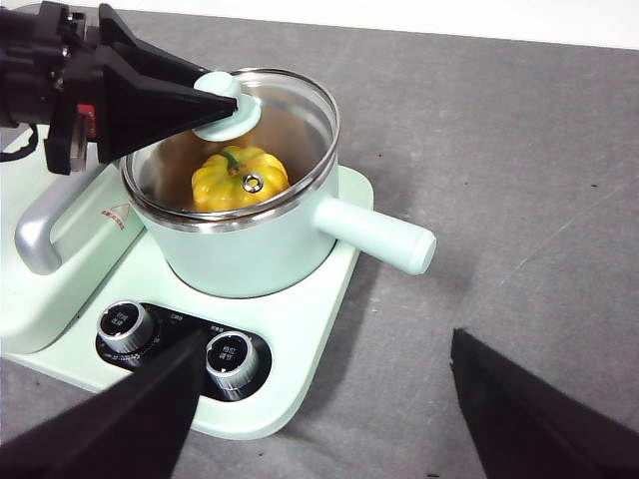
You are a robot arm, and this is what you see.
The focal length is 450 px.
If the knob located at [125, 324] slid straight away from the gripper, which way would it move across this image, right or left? Left.
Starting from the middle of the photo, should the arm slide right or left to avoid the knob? Right.
